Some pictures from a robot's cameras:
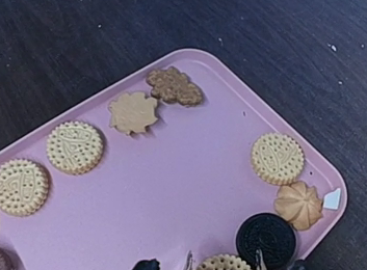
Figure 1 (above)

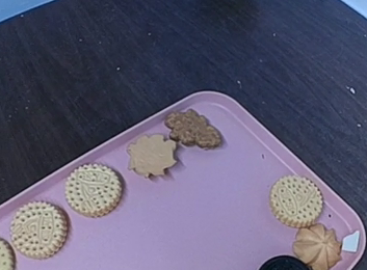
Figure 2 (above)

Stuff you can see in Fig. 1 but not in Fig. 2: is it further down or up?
down
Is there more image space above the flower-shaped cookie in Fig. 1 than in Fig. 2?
no
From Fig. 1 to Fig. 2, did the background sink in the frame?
yes
